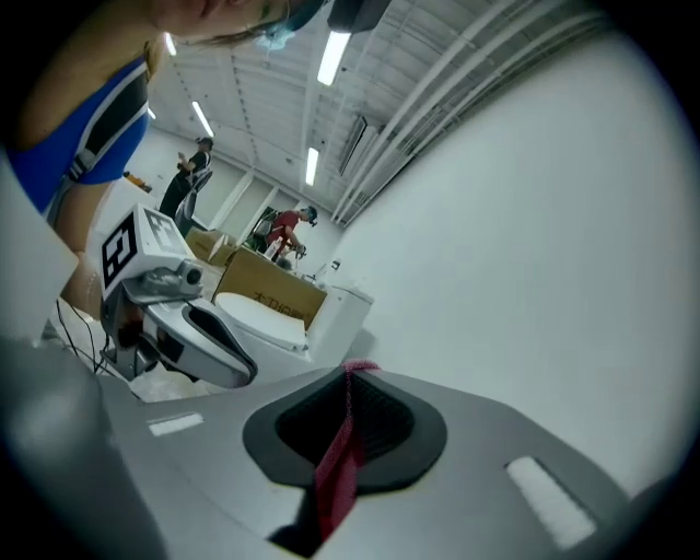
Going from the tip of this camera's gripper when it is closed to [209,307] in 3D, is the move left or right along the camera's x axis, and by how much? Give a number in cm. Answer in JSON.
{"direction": "left", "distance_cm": 14.8}

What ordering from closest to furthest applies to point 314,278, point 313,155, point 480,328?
point 480,328, point 314,278, point 313,155

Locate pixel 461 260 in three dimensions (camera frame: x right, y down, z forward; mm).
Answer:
(378, -73, 499)

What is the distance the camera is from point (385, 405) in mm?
70

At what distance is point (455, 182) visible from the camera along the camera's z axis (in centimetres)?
76.5

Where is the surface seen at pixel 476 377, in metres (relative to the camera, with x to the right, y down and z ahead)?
(0.275, 0.208, 0.278)

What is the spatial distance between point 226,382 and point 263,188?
5543 mm

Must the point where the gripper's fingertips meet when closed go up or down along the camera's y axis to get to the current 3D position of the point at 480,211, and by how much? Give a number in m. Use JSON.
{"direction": "up", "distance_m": 0.324}

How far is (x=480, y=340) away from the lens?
0.316 metres

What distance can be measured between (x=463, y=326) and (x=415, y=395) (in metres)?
0.420

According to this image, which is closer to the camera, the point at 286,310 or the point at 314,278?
the point at 286,310

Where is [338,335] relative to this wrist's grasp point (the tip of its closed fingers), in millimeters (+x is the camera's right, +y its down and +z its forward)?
(-37, 151, 513)

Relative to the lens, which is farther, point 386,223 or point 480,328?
point 386,223

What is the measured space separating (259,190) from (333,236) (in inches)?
103.75

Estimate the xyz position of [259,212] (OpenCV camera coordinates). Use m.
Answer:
(-2.566, -1.986, 4.162)

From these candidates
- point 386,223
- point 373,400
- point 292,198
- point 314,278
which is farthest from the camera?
point 292,198

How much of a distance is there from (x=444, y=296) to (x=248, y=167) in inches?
233.89

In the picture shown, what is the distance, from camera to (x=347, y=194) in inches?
127.53

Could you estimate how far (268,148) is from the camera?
3.017 m

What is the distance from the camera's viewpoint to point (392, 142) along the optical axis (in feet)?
5.440

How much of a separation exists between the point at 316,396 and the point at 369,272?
46.44 inches

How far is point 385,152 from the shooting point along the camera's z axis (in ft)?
6.048

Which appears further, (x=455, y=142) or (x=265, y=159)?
(x=265, y=159)

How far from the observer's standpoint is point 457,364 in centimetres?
33.5

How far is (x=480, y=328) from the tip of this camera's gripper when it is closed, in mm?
398

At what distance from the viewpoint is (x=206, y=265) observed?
2.385 metres

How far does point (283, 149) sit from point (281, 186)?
1.498 metres
